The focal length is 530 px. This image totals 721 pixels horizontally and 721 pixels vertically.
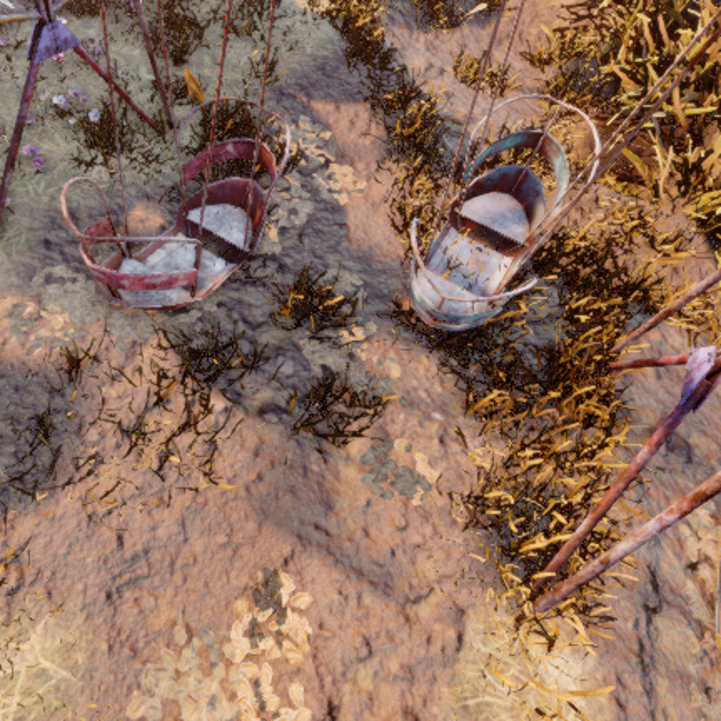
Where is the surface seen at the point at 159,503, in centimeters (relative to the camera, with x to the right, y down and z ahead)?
(-172, 120, 440)

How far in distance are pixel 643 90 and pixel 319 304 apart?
6120 mm

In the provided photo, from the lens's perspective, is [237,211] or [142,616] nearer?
[142,616]

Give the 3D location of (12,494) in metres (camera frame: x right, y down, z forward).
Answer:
(-2.75, 1.06, 3.96)

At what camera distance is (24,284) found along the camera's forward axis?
496 cm

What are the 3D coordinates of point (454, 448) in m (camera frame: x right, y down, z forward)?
(0.85, 0.81, 5.23)

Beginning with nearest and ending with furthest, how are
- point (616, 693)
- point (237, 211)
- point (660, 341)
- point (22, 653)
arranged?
point (22, 653) < point (616, 693) < point (237, 211) < point (660, 341)

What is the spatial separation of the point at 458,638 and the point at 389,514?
1053 millimetres

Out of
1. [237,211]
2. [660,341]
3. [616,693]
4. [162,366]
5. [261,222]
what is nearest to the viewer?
[616,693]

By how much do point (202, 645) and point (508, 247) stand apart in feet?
16.5

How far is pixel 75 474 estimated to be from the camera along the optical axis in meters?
4.22

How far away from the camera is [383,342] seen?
585 cm

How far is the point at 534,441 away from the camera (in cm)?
509

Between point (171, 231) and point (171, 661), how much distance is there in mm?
4102

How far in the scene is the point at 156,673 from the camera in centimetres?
373

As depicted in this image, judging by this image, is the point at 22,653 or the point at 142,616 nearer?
the point at 22,653

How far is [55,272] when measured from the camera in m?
5.11

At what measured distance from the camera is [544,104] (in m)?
9.17

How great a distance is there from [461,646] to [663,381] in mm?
3739

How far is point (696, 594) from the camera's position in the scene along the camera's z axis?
5.03 m

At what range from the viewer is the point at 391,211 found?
23.0ft

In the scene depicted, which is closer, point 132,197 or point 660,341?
point 132,197

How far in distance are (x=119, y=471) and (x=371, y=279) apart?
344 centimetres
